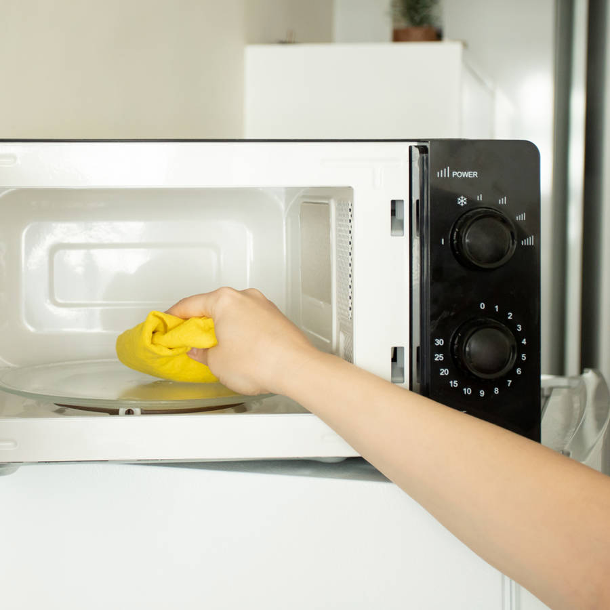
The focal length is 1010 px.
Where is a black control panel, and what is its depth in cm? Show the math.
Position in the image: (478, 278)
Opposite edges: (470, 140), (490, 421)
Span in the image = √((490 - 470)² + (421 - 140)²) = 282 px
True span ≈ 21.7 cm
Distance from the camera = focal length · true span / span in the image = 1010 · 21.7 / 282 = 77.7 cm
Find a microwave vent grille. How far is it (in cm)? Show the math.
Position in the image: (345, 276)
Opposite edges: (343, 199), (348, 360)
Span in the image = √((348 - 343)² + (360 - 199)²) = 161 px
True span ≈ 13.6 cm
Distance from the camera = focal length · true span / span in the image = 1010 · 13.6 / 161 = 85.3 cm
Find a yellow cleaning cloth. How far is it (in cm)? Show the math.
Position in the image: (168, 348)
Opposite edges: (116, 343), (217, 343)
Span in the image = 217 - 116 = 101 px
True span ≈ 8.2 cm
Distance from the camera = focal length · true span / span in the image = 1010 · 8.2 / 101 = 82.0 cm
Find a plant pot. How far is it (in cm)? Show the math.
Position in the image: (415, 34)
Opposite edges: (392, 36), (439, 32)
Span in the image = √((439 - 392)² + (36 - 32)²) = 47 px
True span ≈ 8.9 cm
Distance from the camera = focal length · true span / span in the image = 1010 · 8.9 / 47 = 191.3 cm
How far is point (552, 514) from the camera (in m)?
0.636
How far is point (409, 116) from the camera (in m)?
1.671
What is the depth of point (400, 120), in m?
1.673
